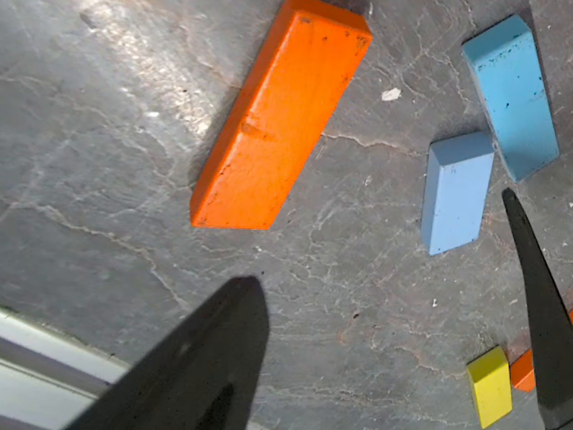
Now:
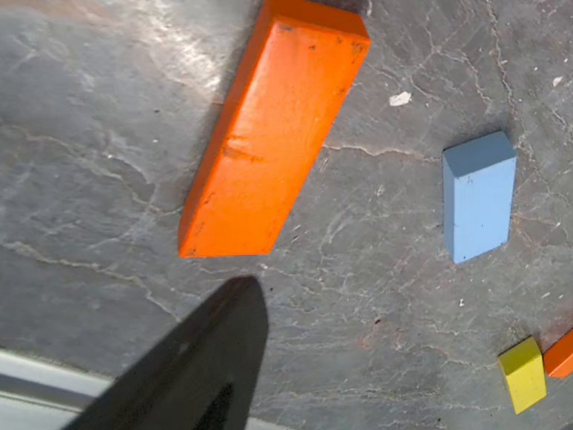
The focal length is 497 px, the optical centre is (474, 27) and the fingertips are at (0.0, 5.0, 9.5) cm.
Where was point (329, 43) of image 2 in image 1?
[338, 36]
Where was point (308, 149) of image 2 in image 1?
[312, 131]
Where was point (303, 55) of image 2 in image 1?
[317, 45]
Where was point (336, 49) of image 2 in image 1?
[344, 41]
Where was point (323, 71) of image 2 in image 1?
[332, 61]
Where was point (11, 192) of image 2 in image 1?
[52, 157]
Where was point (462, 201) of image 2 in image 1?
[443, 190]
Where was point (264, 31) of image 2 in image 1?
[286, 22]
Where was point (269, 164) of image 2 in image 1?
[277, 143]
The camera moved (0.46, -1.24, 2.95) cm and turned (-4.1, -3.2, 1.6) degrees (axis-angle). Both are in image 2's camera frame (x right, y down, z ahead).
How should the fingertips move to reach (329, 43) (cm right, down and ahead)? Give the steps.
Same point in image 1: (338, 36)
Lens distortion: small
Without the rotation = (338, 36) rotated by (4.1, 3.2, -1.6) degrees = (367, 4)
Disparity in y = 4 − 43 = -39 px
Pixels from centre = 4 − 27 = -23 px
Depth = (focal length × move down − pixels from centre × move ahead) ÷ disparity = (497 × (-1.24) − (-23) × 2.95) ÷ (-39) = (-616.28 − (-67.85)) ÷ (-39) = -548.43 ÷ (-39) = 14.1 cm
Right of the camera = (x − centre x) × depth ÷ focal length = (329 − 474) × 14.1 ÷ 497 = -4.1 cm
Down from the camera = (y − centre y) × depth ÷ focal length = (43 − 27) × 14.1 ÷ 497 = 0.5 cm
Offset = (right, down, depth) − fingertips = (-4.1, 0.5, 14.1) − (0.0, 5.0, 9.5) = (-4.1, -4.5, 4.6) cm
Is that point where the fingertips would close? no
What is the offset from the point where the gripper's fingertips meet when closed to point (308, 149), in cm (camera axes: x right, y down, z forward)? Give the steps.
Same point in image 1: (312, 131)
Lens distortion: small
Without the rotation = (312, 131) rotated by (4.1, 3.2, -1.6) degrees = (346, 97)
Disparity in y = 97 − 149 = -52 px
Pixels from centre = 97 − 27 = 70 px
Depth = (focal length × move down − pixels from centre × move ahead) ÷ disparity = (497 × (-1.24) − 70 × 2.95) ÷ (-52) = (-616.28 − 206.5) ÷ (-52) = -822.78 ÷ (-52) = 15.8 cm
Right of the camera ≈ -5.3 cm
Down from the camera ≈ 3.6 cm
Offset = (right, down, depth) − fingertips = (-5.3, 3.6, 15.8) − (0.0, 5.0, 9.5) = (-5.3, -1.4, 6.3) cm
Is that point where the fingertips would close? no
